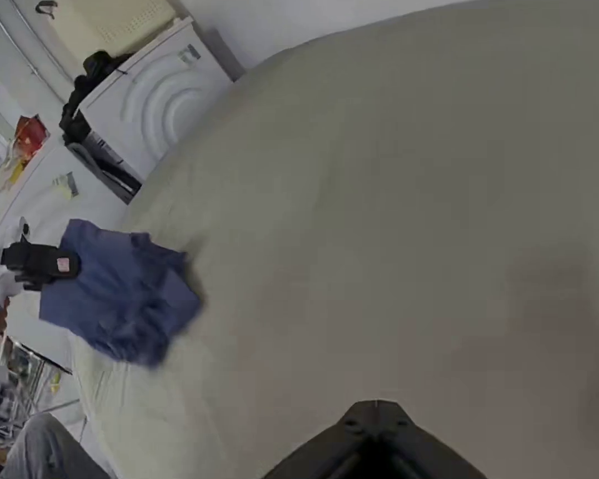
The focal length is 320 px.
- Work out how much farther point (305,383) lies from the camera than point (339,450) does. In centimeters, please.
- 12.5 cm
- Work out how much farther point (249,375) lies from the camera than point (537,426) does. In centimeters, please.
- 12.8 cm
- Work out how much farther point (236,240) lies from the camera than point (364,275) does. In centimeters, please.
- 13.0 cm
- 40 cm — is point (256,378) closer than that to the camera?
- Yes
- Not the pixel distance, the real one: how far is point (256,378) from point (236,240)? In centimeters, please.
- 16.7 cm
